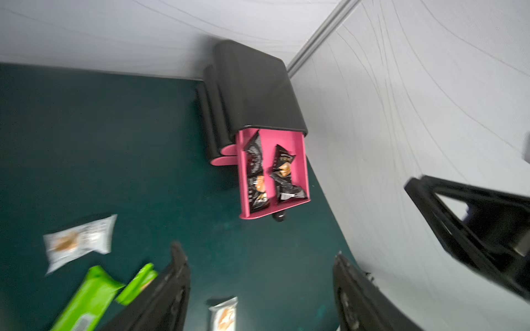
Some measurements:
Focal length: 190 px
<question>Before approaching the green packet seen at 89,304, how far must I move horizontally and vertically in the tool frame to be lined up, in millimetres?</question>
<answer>The in-plane displacement from the gripper axis to the green packet seen at 89,304 amounts to 239mm left and 195mm down.</answer>
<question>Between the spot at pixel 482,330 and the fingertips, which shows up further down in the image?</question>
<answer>The spot at pixel 482,330 is further down in the image.</answer>
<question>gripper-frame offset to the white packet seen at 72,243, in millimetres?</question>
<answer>The gripper should go 273mm left, 133mm down and 125mm forward.</answer>
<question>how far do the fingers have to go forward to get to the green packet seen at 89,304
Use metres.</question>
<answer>0.083m.</answer>
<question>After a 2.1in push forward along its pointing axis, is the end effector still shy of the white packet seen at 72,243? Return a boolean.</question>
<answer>true</answer>
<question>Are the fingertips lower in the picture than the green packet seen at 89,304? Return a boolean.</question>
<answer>False.</answer>
